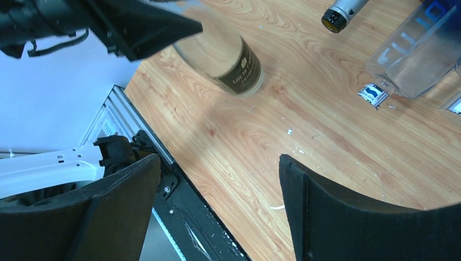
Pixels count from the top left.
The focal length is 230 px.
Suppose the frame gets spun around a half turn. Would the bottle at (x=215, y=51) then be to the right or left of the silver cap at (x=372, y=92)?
Right.
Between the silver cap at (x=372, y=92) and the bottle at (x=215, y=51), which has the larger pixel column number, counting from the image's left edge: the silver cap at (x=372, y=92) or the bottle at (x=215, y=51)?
The silver cap.
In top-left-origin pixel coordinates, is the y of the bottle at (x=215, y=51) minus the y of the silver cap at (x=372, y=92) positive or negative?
Negative.
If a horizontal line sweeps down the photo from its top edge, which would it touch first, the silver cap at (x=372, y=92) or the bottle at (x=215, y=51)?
The bottle.
